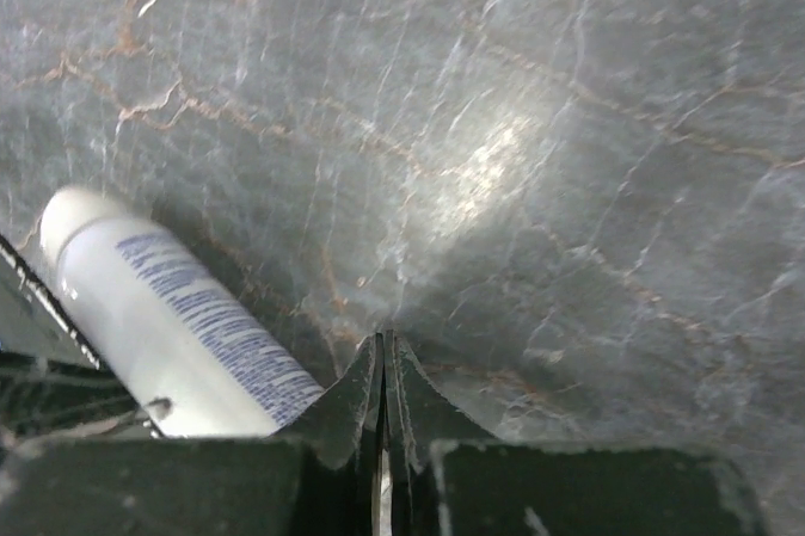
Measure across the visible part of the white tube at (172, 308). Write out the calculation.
Physical size ~ 4.2 cm
Edges: (111, 368), (209, 274)
Size in pixels = sqrt((209 - 111)**2 + (368 - 274)**2) = 136 px
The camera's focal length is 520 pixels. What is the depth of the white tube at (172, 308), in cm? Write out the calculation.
Depth = focal length * physical size / size in pixels = 520 * 4.2 / 136 = 16.1 cm
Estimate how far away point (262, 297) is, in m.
0.181
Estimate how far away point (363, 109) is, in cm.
14.7
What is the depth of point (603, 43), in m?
0.112
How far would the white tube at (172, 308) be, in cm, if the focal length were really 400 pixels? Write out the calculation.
Depth = focal length * physical size / size in pixels = 400 * 4.2 / 136 = 12.4 cm
